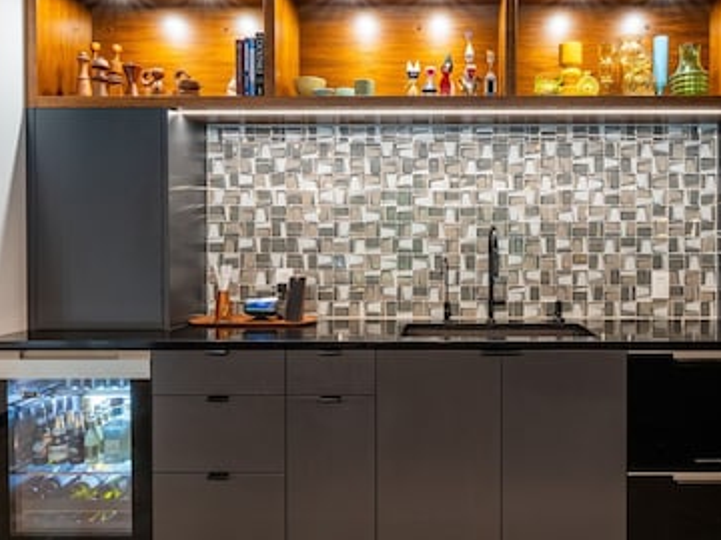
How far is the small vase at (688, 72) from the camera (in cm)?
320.7
